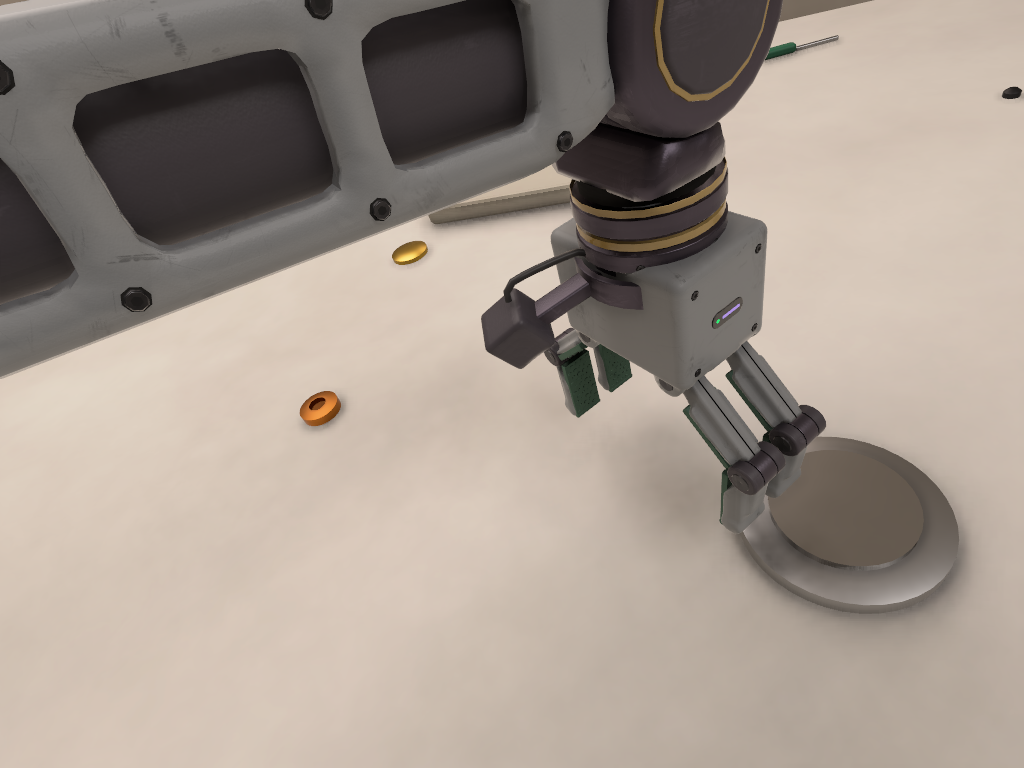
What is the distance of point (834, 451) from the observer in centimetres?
34.8

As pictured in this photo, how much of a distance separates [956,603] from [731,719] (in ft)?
0.42

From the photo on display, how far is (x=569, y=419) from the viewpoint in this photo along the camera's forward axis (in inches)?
17.46

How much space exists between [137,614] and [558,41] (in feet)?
1.51

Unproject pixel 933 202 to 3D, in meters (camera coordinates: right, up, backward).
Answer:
(0.380, 0.163, -0.519)

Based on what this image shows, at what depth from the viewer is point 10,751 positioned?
1.190 feet

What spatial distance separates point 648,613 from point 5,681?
443 mm

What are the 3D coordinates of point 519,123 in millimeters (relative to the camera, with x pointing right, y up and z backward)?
(2, 81, -178)

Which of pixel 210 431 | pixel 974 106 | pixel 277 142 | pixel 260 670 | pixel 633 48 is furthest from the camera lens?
pixel 974 106

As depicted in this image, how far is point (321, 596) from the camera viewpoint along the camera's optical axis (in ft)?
1.27

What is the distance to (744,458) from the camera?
0.853ft

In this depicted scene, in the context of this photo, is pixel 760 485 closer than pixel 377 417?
Yes

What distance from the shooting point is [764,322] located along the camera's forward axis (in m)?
0.47

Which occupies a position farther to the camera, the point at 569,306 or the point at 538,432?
the point at 538,432

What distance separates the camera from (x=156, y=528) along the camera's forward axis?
1.547 feet

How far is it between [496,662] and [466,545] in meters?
0.08

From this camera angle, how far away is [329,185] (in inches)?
6.09

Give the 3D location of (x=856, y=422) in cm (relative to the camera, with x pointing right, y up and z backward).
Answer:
(22.6, -2.5, -37.9)

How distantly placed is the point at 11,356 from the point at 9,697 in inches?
16.56

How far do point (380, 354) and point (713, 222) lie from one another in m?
0.40

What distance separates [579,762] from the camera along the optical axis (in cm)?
28.3

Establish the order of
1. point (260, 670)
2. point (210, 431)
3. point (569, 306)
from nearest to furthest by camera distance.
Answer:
1. point (569, 306)
2. point (260, 670)
3. point (210, 431)

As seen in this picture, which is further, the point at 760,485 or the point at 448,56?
the point at 760,485
